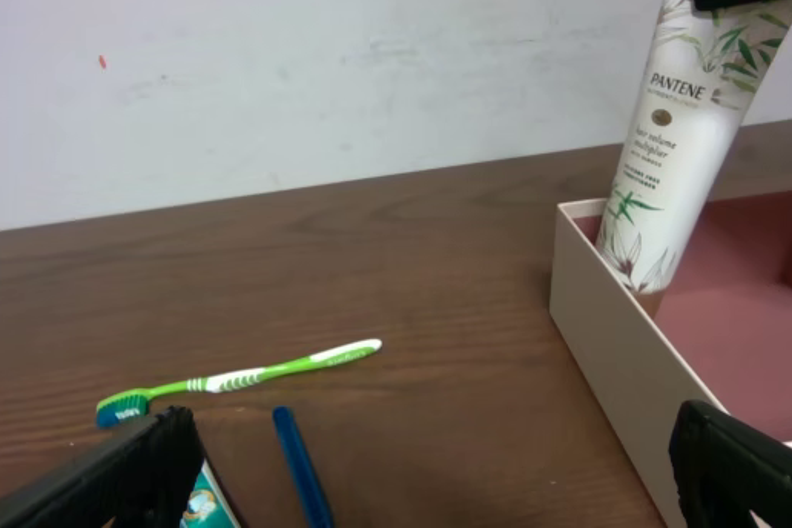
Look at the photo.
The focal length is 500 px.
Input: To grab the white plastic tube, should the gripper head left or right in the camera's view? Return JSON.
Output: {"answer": "right"}
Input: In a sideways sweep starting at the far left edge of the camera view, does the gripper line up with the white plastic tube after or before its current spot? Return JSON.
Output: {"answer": "after"}
